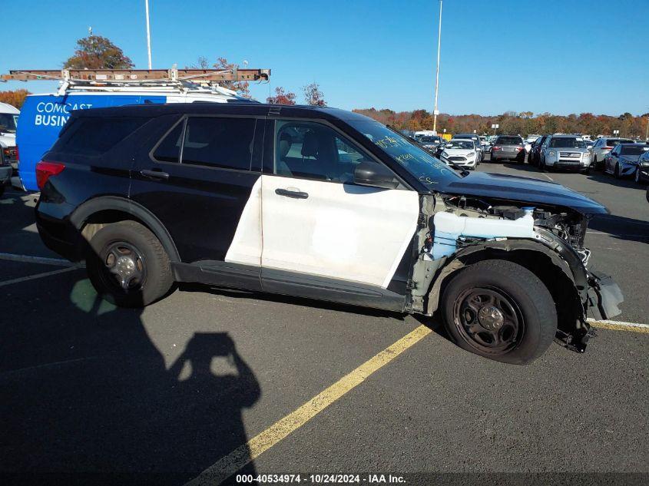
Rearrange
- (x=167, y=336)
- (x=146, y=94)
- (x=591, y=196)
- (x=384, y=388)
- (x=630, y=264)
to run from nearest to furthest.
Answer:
(x=384, y=388), (x=167, y=336), (x=630, y=264), (x=146, y=94), (x=591, y=196)

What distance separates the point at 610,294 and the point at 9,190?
13.6 meters

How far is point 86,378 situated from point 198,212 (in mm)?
1548

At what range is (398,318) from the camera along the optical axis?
4.61 meters

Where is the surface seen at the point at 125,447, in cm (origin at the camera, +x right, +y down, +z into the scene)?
(-110, 113, 275)

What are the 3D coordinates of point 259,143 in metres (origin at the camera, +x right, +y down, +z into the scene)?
(-0.54, -0.83, 4.11)

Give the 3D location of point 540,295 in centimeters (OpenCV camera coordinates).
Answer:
(154, 37, 354)

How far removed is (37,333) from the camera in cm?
416

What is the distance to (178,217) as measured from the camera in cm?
432

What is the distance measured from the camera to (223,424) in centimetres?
297

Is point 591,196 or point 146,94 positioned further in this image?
point 591,196

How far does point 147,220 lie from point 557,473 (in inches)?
143

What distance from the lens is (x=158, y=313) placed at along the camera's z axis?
4.62 meters

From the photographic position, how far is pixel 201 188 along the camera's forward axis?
4199 mm

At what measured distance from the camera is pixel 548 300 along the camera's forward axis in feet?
11.6

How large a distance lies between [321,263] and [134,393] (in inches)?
64.3

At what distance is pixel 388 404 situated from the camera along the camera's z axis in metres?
3.22

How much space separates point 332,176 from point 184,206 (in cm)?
134

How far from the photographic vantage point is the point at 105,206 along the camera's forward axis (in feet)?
14.9

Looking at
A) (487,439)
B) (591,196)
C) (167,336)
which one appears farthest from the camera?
(591,196)

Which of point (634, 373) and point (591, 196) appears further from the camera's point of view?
point (591, 196)

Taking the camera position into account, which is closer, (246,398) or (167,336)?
(246,398)

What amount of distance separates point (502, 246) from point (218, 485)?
8.06 feet
